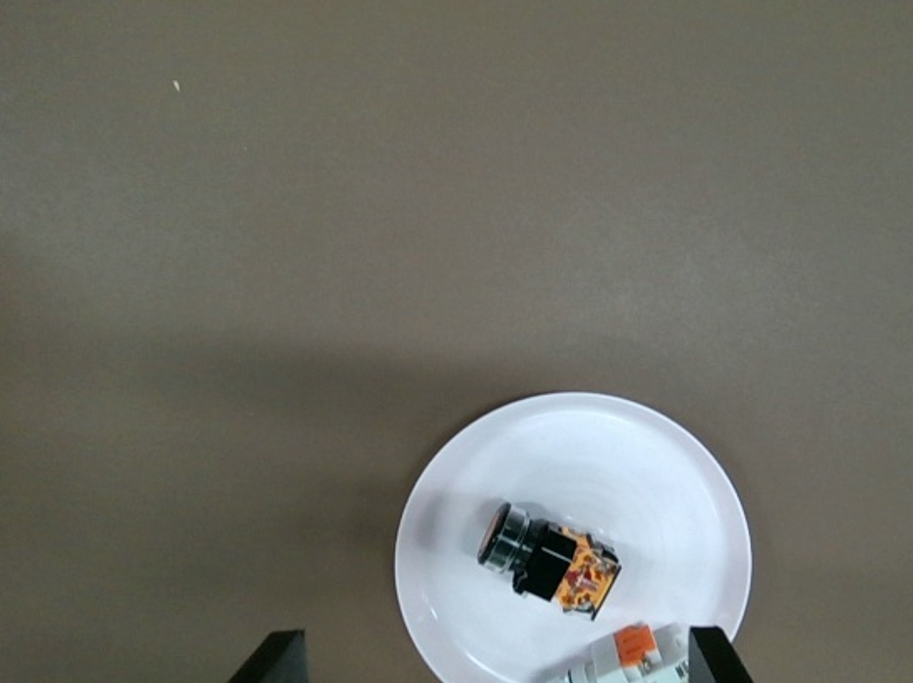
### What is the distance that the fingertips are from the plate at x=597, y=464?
The distance separating the plate from the fingertips is 18.4cm.

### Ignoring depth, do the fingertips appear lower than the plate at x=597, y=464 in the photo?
Yes.

